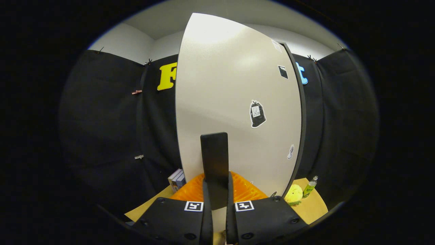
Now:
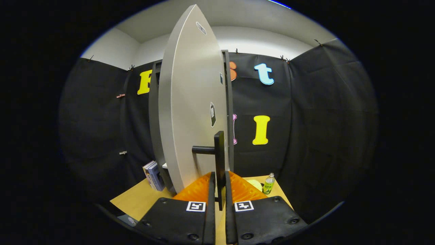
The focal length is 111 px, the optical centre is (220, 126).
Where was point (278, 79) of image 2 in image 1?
[310, 78]
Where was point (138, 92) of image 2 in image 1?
[159, 88]
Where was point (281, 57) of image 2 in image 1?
[309, 56]
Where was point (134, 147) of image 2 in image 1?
[153, 151]
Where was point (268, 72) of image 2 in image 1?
[302, 72]
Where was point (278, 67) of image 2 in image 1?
[308, 66]
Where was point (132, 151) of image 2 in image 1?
[149, 155]
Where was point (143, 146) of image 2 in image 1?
[164, 150]
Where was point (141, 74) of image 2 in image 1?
[161, 68]
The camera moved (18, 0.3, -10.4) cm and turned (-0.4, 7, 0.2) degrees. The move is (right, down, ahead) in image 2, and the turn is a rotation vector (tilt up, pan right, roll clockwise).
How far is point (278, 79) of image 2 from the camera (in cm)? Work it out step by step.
Match in image 1: (310, 78)
Lens distortion: too large to triangulate
Estimated depth: about 85.5 cm
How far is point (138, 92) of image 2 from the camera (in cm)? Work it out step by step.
Match in image 1: (159, 88)
Lens distortion: too large to triangulate
Estimated depth: about 81.6 cm
